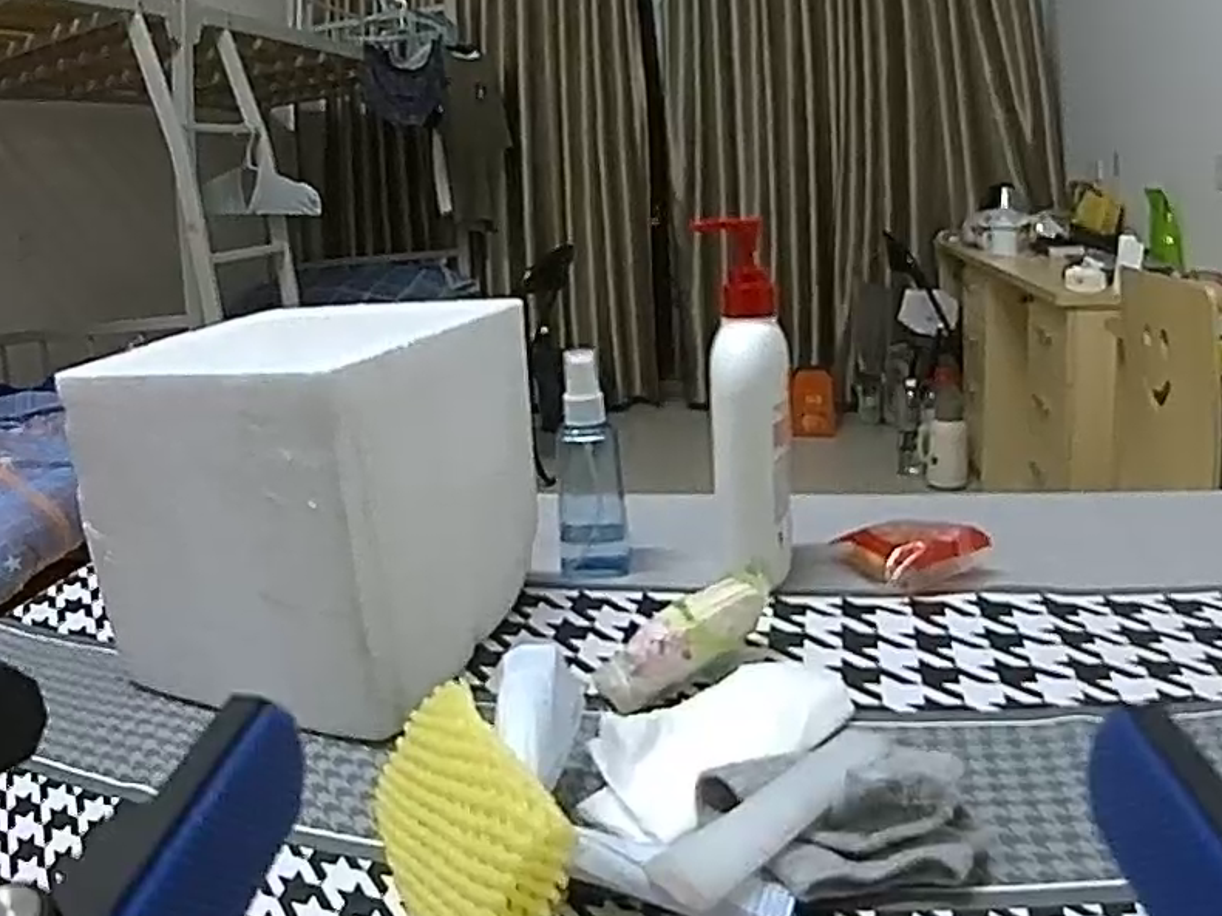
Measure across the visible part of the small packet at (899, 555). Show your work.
Actual span ≈ 8.1 cm
Edge pixels: (841, 555), (983, 555)
Apparent span = 983 - 841 = 142 px
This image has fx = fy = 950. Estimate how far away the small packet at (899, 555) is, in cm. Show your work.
Distance from the camera = focal length * actual span / apparent span = 950 * 8.1 / 142 = 54.2 cm
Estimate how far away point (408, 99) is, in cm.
297.1
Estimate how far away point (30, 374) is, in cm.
232.2
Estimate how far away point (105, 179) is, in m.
2.800
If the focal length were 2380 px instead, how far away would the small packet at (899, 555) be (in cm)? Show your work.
Distance from the camera = focal length * actual span / apparent span = 2380 * 8.1 / 142 = 135.8 cm
